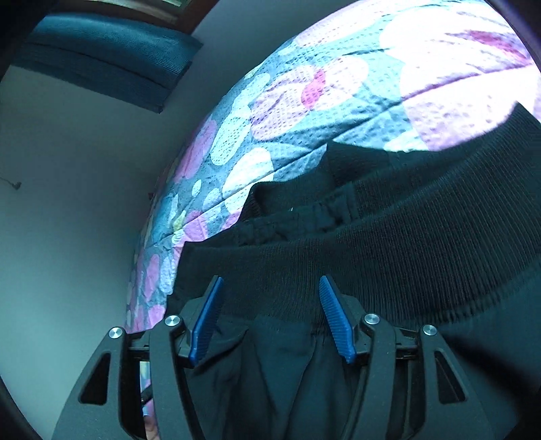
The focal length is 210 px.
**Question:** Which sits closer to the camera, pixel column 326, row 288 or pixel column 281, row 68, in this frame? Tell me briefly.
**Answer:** Closer: pixel column 326, row 288

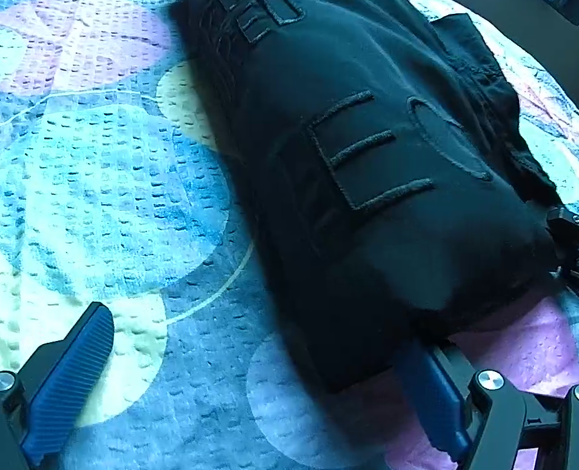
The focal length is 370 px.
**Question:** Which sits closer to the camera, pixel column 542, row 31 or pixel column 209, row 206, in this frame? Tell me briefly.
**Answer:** Closer: pixel column 209, row 206

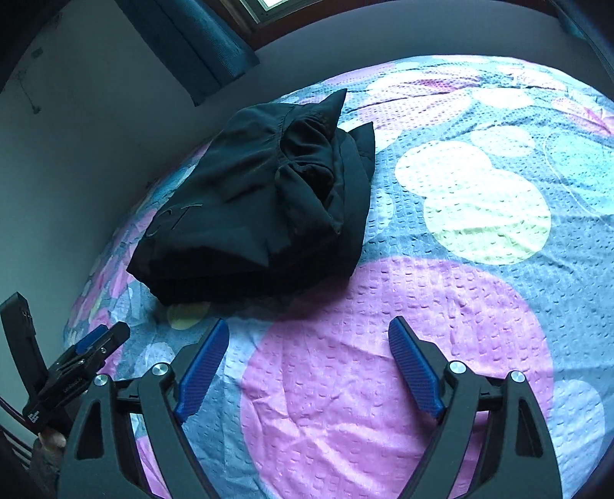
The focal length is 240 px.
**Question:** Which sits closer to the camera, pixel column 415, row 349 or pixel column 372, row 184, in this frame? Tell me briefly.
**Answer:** Closer: pixel column 415, row 349

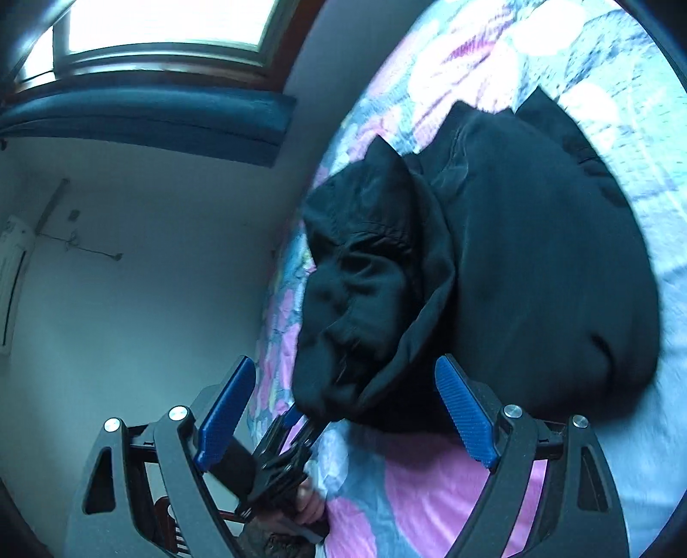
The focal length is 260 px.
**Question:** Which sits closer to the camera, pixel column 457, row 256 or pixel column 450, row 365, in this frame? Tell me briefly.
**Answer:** Closer: pixel column 450, row 365

